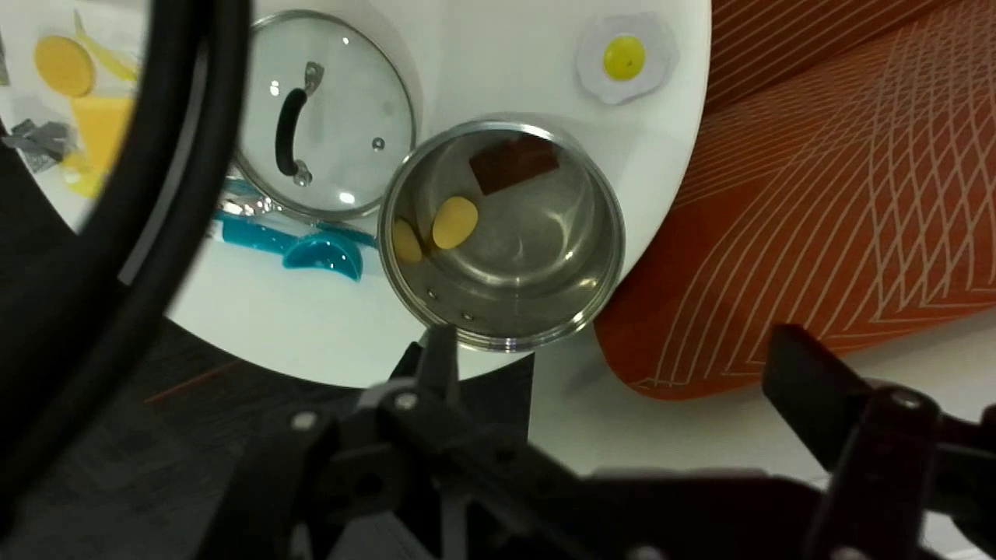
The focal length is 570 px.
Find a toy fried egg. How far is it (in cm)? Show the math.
Position in the image: (625, 59)
Endpoints: (578, 71), (673, 41)
Size in the image = sqrt((673 - 578)^2 + (71 - 41)^2) = 100 px
Physical size ≈ 7.3 cm
Depth = focal length * physical size / size in the image = 570 * 7.3 / 100 = 41.6 cm
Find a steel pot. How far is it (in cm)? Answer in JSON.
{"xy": [538, 288], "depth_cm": 50.5}
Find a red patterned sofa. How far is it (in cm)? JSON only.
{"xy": [825, 211], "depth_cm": 47.4}
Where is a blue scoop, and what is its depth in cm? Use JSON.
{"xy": [324, 253], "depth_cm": 50.8}
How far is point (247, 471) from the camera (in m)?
0.093
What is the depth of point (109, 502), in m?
1.779
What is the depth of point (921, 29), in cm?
59.7
